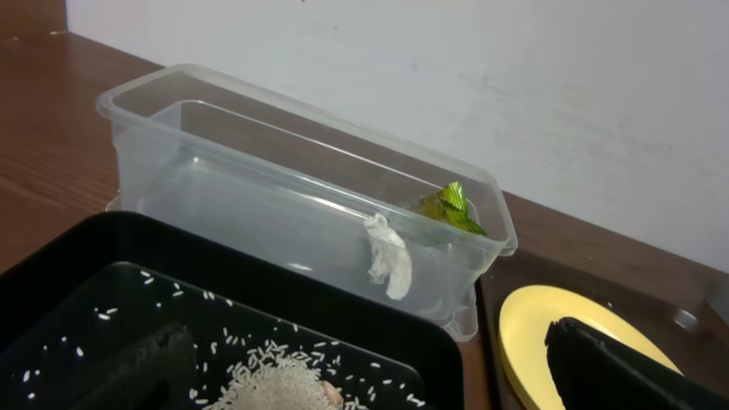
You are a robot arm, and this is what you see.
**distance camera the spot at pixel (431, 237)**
About 276 mm.

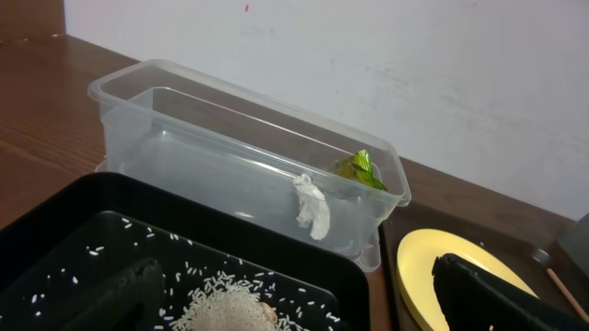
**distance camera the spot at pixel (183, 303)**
About 232 mm.

